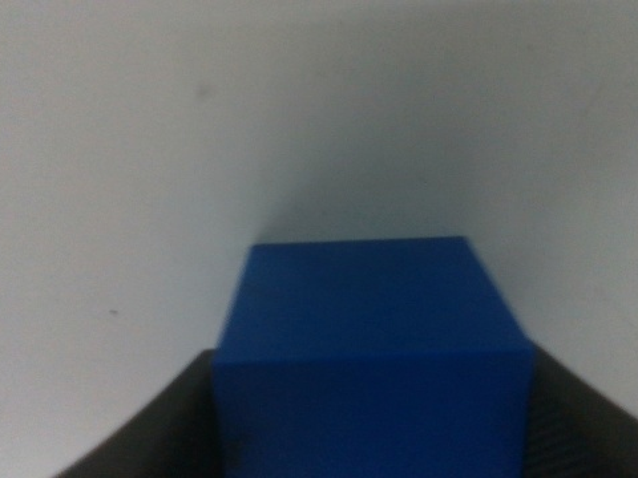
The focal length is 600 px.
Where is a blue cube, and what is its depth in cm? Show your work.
Position in the image: (374, 356)
Opposite edges: (213, 357), (532, 357)
Span in the image = 532 − 213 = 319 px
Physical span ≈ 5.1 cm
Depth = focal length × physical span / span in the image = 600 × 5.1 / 319 = 9.6 cm
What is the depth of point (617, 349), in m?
0.16
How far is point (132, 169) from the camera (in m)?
0.14
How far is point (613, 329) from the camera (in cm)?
15.4
